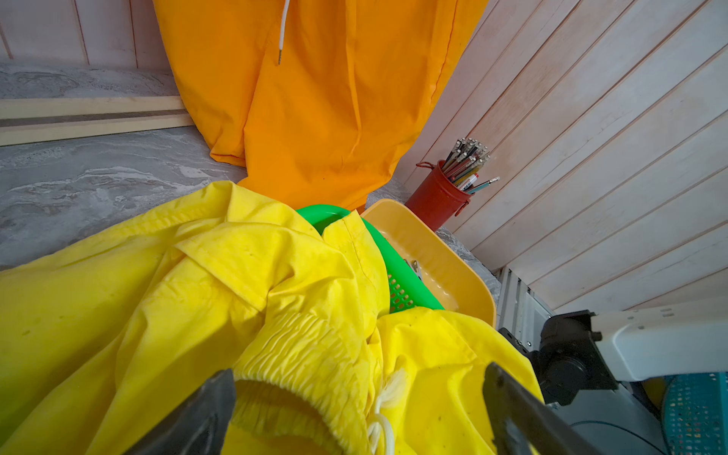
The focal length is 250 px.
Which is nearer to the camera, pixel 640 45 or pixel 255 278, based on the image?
pixel 255 278

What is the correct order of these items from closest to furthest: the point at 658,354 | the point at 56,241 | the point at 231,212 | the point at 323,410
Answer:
the point at 323,410, the point at 231,212, the point at 56,241, the point at 658,354

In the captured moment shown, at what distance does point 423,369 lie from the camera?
0.257 m

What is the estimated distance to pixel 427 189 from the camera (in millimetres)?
517

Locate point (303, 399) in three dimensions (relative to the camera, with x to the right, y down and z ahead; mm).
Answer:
(-24, 69, 113)

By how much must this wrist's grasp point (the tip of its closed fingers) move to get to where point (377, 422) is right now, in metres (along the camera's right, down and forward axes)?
(0.013, 0.067, 0.074)

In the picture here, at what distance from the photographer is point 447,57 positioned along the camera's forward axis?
317 millimetres

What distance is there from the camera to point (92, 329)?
0.142m

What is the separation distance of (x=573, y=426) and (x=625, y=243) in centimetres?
35.0

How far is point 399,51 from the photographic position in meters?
0.324

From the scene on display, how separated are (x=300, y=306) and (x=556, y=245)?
0.648 m

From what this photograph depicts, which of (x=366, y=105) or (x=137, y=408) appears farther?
(x=366, y=105)

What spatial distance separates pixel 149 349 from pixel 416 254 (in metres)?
0.397

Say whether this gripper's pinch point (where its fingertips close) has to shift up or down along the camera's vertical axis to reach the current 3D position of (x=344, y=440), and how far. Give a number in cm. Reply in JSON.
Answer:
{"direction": "down", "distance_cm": 3.4}

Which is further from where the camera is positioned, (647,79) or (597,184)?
(597,184)

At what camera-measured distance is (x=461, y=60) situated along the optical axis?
551mm

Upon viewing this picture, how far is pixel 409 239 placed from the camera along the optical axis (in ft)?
1.506

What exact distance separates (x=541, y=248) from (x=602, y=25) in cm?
40.0

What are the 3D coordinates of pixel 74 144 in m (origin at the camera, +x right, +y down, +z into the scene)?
(-0.316, -0.093, 0.285)

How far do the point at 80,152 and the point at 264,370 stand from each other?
0.347 m

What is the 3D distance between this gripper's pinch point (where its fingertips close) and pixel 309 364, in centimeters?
3.4

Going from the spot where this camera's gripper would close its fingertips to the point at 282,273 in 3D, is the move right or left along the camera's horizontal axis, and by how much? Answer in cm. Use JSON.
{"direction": "left", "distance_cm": 4.7}

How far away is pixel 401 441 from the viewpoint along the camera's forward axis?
0.680 feet

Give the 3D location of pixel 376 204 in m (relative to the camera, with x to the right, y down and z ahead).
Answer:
(0.030, -0.042, 0.402)

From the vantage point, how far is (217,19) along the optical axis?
32.3cm

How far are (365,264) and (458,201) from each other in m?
0.312

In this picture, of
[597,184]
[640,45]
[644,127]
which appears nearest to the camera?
[640,45]
